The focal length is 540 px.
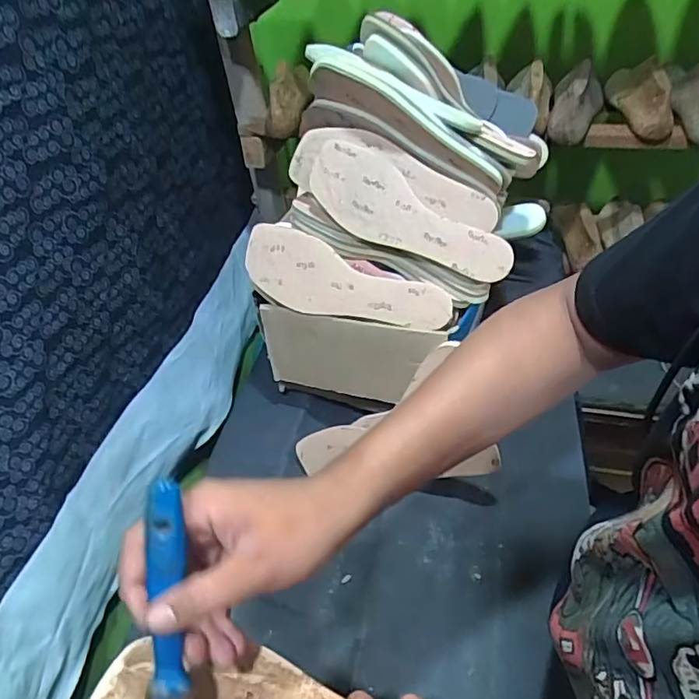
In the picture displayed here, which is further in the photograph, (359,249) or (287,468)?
(287,468)

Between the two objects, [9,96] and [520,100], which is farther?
[520,100]

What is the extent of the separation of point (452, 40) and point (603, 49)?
28.0 centimetres

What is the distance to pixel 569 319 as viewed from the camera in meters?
0.404

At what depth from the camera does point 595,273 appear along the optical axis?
38.3cm

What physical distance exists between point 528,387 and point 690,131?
61.6 centimetres

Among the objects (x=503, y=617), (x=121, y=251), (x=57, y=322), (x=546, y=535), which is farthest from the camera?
(x=121, y=251)

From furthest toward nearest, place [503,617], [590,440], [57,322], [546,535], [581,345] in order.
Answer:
[590,440]
[57,322]
[546,535]
[503,617]
[581,345]

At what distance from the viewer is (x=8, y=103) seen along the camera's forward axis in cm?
55.2

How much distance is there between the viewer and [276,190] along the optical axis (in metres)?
1.054

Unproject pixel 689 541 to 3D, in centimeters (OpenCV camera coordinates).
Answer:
(16.3, 9.2, 25.9)

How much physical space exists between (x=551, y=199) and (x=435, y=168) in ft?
2.098

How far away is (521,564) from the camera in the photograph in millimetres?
583

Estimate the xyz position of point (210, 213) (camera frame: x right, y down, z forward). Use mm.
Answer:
(-254, -248, 985)

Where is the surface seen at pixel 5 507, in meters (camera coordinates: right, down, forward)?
(-0.398, 0.182, 0.624)

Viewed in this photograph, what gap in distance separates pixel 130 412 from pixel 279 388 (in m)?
0.255

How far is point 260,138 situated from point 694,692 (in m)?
0.870

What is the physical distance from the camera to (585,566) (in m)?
0.391

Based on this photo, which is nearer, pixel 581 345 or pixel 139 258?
pixel 581 345

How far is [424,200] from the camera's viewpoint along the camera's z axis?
60.5 cm

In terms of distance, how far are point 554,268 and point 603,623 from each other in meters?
0.732

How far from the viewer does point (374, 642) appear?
53.4 cm

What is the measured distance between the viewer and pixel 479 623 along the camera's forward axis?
54.5 centimetres
